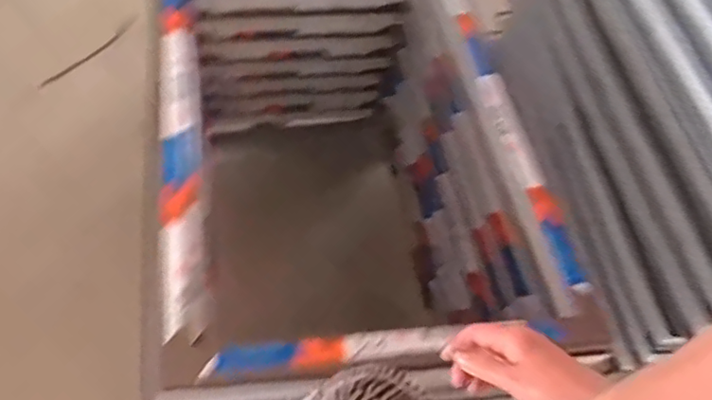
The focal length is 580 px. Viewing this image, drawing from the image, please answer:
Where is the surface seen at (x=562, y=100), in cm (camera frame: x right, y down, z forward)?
(49.4, -24.5, 149.7)

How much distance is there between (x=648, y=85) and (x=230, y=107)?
112.5 cm

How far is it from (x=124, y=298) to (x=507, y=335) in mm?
1378

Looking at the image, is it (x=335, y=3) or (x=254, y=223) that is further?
(x=254, y=223)

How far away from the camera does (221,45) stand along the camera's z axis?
1600mm

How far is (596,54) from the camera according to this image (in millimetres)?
1287

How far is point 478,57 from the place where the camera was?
3.582ft

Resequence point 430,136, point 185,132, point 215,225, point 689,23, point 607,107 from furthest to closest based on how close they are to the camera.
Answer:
point 215,225 > point 430,136 > point 607,107 > point 689,23 > point 185,132

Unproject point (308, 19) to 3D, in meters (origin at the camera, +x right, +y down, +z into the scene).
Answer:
(-0.135, -0.490, 1.566)

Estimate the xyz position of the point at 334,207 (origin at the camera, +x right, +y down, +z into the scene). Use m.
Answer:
(-0.075, 0.022, 1.874)

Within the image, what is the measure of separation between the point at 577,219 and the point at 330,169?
2.539ft

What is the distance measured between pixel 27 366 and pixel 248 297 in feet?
2.236

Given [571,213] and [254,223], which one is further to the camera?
[254,223]

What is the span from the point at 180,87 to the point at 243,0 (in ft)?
1.864

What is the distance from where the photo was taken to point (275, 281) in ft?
6.163

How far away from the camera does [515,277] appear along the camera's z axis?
3.367ft

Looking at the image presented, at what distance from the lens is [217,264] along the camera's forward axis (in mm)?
1839

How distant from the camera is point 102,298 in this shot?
1.631 meters

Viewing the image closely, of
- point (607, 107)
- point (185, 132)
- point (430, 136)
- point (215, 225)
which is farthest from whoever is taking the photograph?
point (215, 225)

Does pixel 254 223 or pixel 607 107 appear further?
pixel 254 223

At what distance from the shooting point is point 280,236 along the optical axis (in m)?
1.860

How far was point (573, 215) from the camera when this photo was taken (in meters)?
1.418

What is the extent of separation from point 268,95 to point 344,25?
1.121ft
